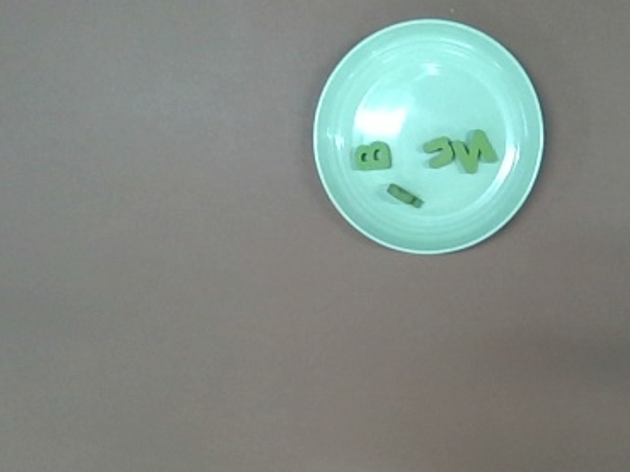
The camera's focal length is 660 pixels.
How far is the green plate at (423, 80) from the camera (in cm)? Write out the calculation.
True size ≈ 19.8 cm
Edges: (429, 21), (429, 253)
Size in pixels = 253 − 21 = 232 px
Distance = focal length × true size / size in pixels = 660 × 19.8 / 232 = 56.3 cm
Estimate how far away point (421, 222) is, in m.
0.600
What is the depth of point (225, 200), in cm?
61.6
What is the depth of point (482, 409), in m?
0.639
